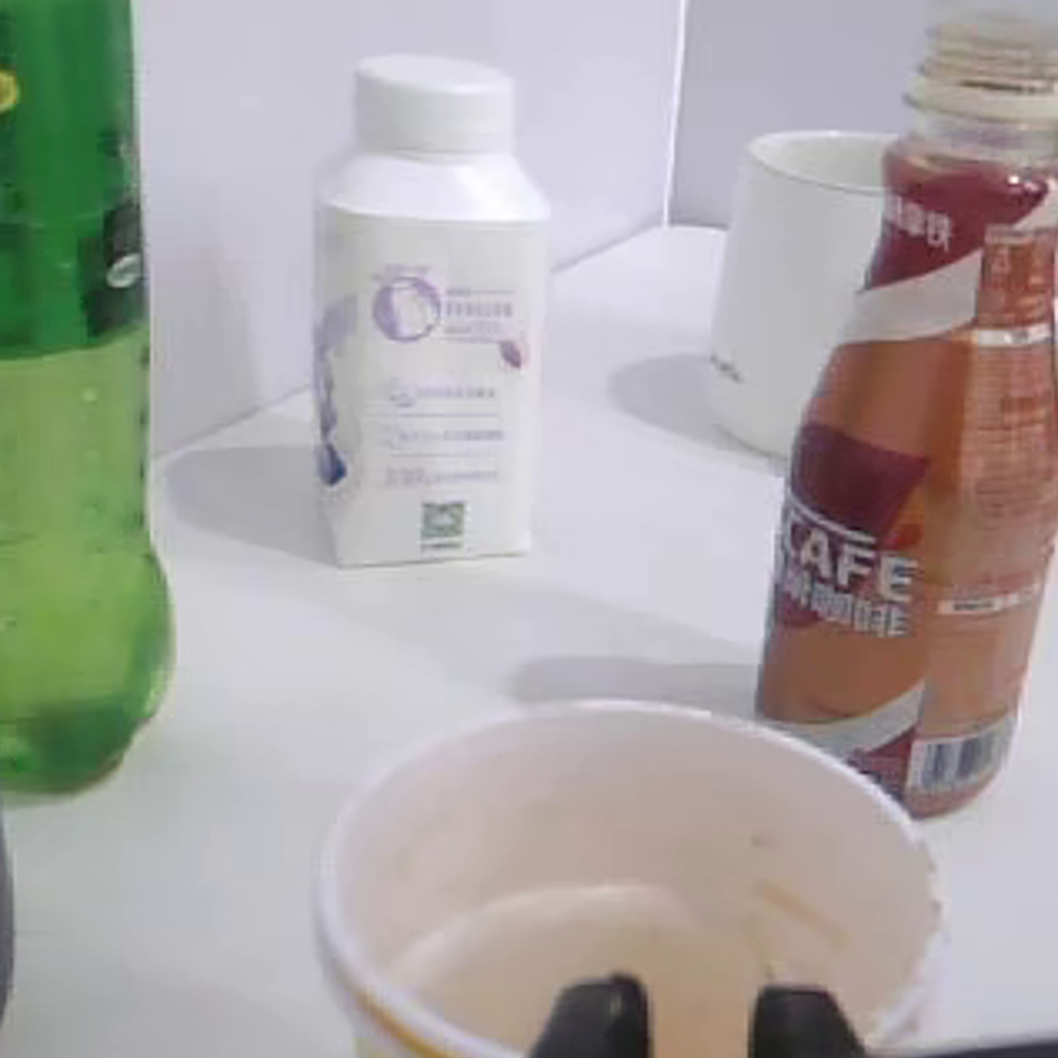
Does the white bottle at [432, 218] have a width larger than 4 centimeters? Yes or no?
yes
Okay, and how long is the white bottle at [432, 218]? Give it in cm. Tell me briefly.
12.3 centimeters or so.
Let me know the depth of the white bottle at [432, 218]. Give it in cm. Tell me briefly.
I'd estimate 38.8 centimeters.
